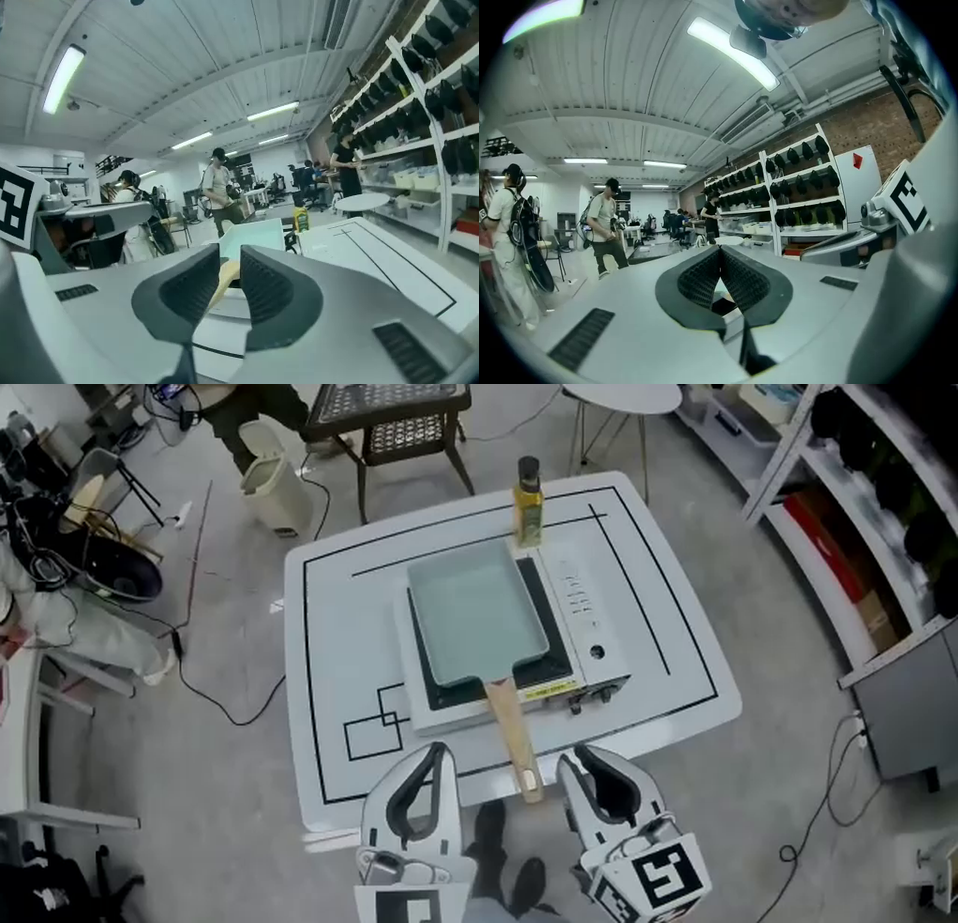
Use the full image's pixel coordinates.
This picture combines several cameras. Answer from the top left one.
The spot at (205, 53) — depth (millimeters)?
I'd say 1441 millimeters.
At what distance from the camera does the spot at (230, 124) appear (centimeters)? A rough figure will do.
About 418 centimeters from the camera.
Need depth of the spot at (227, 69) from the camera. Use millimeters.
It's 1830 millimeters away.
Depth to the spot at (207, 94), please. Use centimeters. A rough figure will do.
Estimated at 246 centimeters.
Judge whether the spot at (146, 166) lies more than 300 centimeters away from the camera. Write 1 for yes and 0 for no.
1
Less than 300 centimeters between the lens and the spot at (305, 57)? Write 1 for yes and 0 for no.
1
